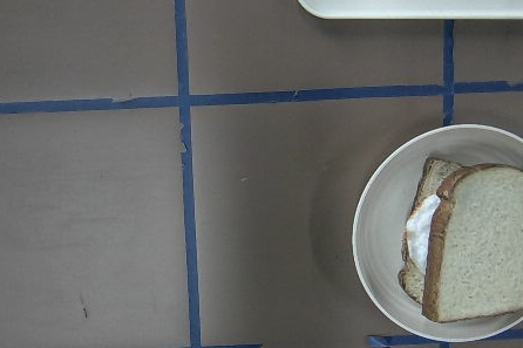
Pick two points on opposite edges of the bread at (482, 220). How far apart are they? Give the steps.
Real size ≈ 13.6 cm
Edges: (476, 317), (487, 164)
Apparent size = √((487 − 476)² + (317 − 164)²) = 153 px
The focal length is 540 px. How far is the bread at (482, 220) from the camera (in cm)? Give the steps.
Depth = focal length × real size / apparent size = 540 × 13.6 / 153 = 48.0 cm
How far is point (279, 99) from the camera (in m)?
0.494
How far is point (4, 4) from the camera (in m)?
0.478
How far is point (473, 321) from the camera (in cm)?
51.1
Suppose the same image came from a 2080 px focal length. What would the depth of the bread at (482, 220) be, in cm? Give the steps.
Depth = focal length × real size / apparent size = 2080 × 13.6 / 153 = 184.9 cm
